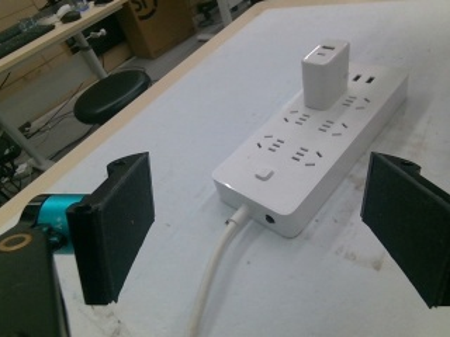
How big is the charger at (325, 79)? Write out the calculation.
Physical size ~ 6.3 cm
Edge pixels: (325, 41), (325, 110)
Apparent size = 110 - 41 = 69 px
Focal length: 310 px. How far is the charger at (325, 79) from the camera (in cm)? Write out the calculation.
Distance from the camera = focal length * physical size / apparent size = 310 * 6.3 / 69 = 28.3 cm
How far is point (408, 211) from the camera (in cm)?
8.2
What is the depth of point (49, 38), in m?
1.20
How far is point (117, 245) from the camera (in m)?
0.08
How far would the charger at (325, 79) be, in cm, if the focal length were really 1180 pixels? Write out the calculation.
Distance from the camera = focal length * physical size / apparent size = 1180 * 6.3 / 69 = 107.7 cm
